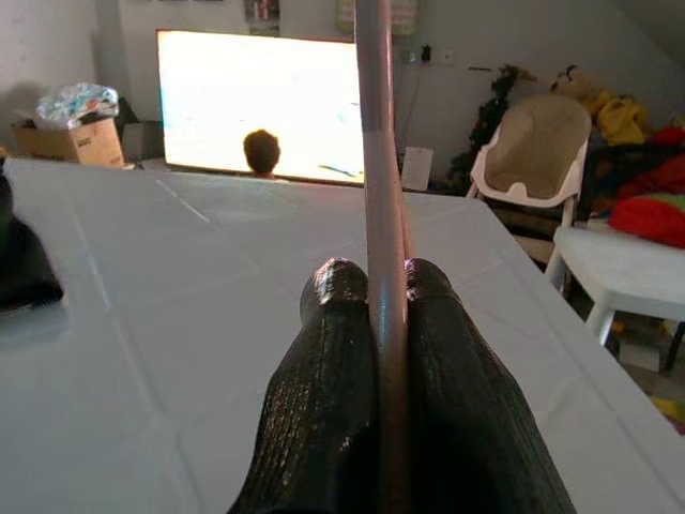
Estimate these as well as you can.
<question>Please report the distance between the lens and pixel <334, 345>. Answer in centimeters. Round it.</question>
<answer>7 cm.</answer>
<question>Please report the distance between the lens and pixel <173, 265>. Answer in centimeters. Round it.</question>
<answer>44 cm.</answer>
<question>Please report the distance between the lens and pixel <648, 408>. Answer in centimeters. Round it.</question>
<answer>34 cm.</answer>
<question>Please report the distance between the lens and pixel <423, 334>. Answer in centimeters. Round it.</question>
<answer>7 cm.</answer>
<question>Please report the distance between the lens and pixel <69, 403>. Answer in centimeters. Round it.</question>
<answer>27 cm.</answer>
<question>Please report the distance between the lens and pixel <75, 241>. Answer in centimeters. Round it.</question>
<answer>49 cm.</answer>
